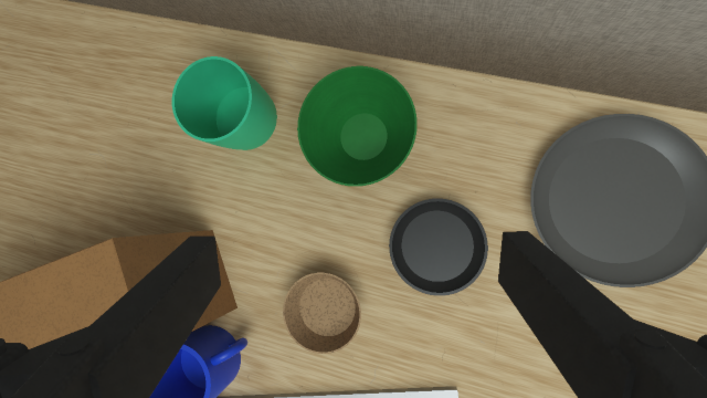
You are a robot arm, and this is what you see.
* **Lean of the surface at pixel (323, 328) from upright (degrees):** 89 deg
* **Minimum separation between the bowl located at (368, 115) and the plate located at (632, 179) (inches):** 5 inches
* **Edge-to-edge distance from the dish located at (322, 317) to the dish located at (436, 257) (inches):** 2 inches
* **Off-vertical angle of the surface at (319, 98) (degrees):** 28 deg
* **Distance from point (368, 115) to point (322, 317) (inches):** 9 inches
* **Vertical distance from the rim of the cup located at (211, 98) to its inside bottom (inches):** 3 inches
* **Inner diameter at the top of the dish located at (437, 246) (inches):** 4 inches
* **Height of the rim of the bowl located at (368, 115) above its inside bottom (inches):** 2 inches
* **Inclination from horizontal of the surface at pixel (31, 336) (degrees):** 0 deg
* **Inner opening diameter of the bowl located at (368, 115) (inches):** 4 inches
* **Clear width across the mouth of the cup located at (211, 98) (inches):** 3 inches
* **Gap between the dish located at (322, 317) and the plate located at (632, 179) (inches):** 7 inches
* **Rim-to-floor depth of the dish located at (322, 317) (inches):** 1 inch
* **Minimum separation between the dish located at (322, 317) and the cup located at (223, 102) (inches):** 6 inches
